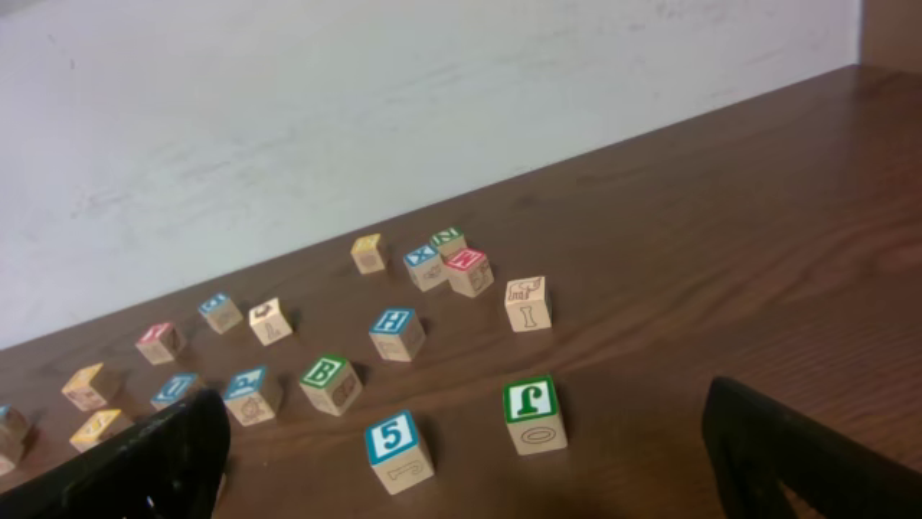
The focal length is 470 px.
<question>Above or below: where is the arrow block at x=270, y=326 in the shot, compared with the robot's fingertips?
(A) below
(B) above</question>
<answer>B</answer>
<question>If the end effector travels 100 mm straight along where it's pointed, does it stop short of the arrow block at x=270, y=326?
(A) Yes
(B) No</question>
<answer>A</answer>
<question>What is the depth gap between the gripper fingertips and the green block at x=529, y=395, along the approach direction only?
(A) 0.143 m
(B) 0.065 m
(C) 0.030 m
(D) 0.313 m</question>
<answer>A</answer>
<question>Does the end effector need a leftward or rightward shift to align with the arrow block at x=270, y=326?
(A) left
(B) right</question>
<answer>A</answer>
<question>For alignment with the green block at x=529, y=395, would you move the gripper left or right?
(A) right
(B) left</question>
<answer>A</answer>
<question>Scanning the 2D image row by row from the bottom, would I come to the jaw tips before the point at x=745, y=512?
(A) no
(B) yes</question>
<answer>A</answer>
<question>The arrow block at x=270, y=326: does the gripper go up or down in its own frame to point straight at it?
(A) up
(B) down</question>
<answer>B</answer>
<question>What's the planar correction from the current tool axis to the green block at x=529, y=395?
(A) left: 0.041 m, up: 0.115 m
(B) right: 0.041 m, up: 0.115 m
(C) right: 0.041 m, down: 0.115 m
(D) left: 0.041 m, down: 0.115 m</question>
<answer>C</answer>
